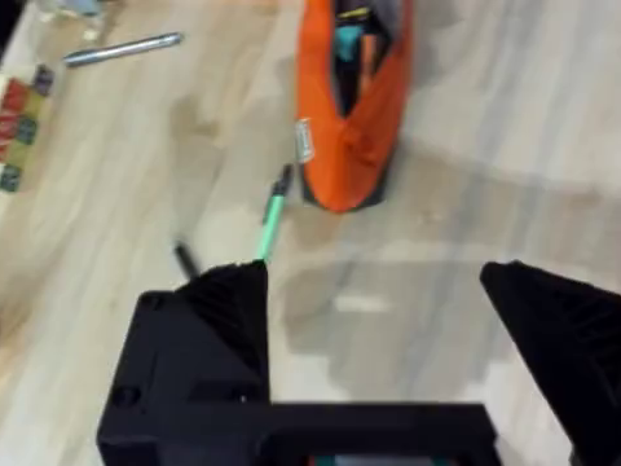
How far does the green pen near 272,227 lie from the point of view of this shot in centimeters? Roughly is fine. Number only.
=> 46
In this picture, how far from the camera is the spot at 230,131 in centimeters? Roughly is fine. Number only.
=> 49
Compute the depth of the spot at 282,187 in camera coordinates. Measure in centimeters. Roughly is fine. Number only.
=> 47
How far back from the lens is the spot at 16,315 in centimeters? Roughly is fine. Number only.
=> 49
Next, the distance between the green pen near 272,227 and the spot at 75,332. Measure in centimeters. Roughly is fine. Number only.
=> 24
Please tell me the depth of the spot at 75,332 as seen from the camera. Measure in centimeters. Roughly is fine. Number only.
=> 47
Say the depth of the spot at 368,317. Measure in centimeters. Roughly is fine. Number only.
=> 44
